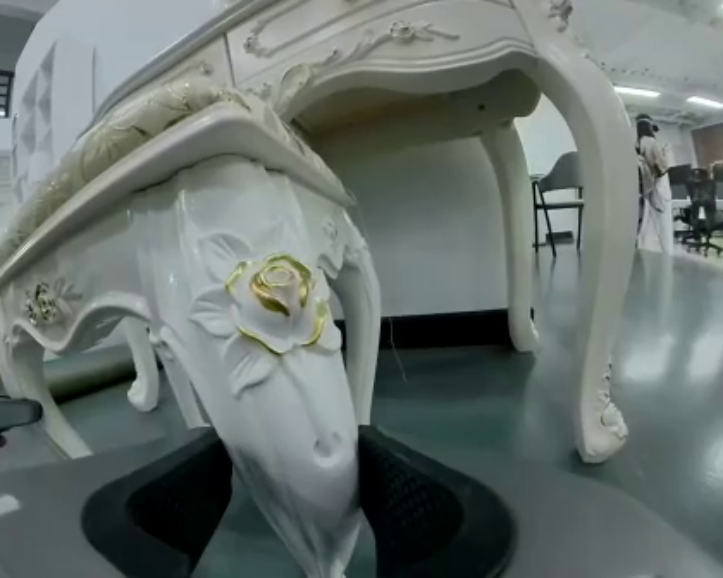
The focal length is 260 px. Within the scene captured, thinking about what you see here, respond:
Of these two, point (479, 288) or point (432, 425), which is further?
point (479, 288)

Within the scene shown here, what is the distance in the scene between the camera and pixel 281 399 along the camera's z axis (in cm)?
7.5

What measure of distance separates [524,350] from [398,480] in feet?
2.400

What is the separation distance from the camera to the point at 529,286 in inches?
25.64

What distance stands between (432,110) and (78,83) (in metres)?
1.715

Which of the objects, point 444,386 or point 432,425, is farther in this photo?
point 444,386

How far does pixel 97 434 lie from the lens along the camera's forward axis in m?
0.340

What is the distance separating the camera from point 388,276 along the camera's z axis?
0.788 metres

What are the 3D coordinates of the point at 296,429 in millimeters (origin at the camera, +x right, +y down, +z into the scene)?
(-19, 45, 75)

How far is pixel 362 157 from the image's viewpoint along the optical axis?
0.703m

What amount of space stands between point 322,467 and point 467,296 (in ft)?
2.477

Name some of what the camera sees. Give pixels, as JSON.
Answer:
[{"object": "white dressing table", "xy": [431, 9]}, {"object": "rose-carved leg", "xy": [274, 370]}]

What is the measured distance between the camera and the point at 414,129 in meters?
0.651

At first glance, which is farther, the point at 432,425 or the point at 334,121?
the point at 334,121

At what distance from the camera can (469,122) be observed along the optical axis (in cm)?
55.1

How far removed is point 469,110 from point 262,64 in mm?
436

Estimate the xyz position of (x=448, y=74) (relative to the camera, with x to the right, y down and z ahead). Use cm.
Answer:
(12.6, -26.8, 28.8)

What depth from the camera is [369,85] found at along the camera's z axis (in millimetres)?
317
